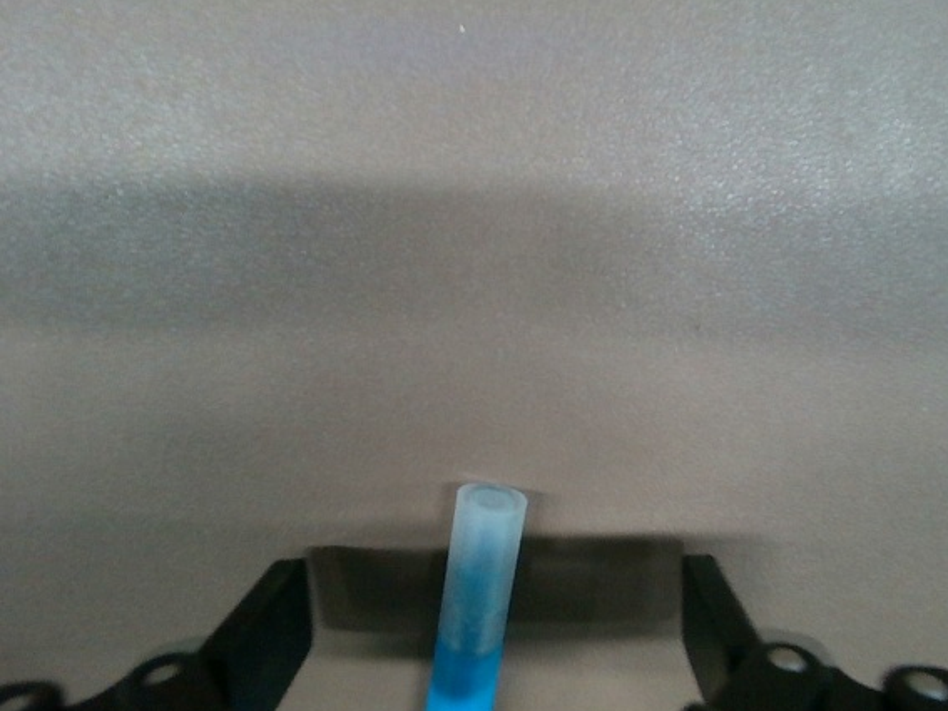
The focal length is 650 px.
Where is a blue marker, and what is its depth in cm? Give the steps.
Location: (477, 599)
Opposite edges: (441, 605), (507, 615)
Apparent size = √((507 − 441)² + (615 − 605)²) = 67 px
True size ≈ 1.5 cm
Distance = focal length × true size ÷ apparent size = 650 × 1.5 ÷ 67 = 14.6 cm
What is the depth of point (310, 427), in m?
0.138
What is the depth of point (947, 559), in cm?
14.7
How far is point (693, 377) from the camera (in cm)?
13.7
